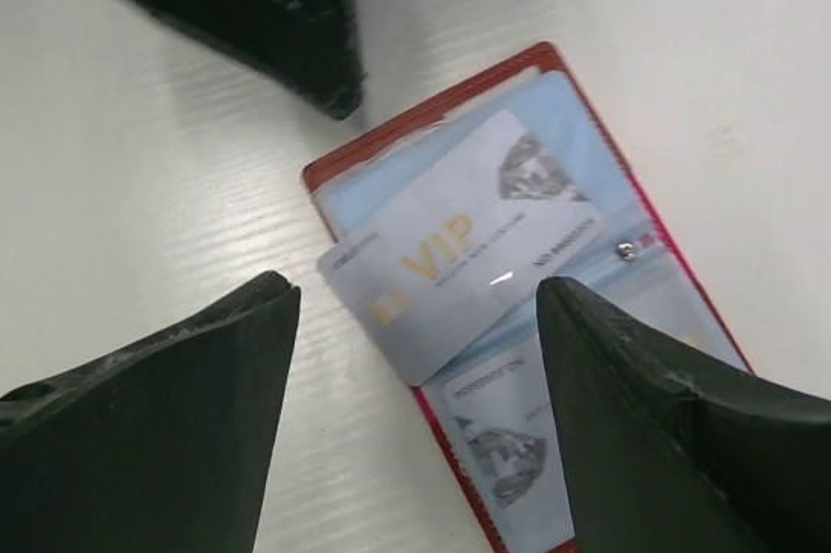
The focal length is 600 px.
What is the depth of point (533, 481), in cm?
19.2
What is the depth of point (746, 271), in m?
0.20
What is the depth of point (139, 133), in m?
0.22
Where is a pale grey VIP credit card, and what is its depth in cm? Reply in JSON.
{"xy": [495, 416], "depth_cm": 19.6}
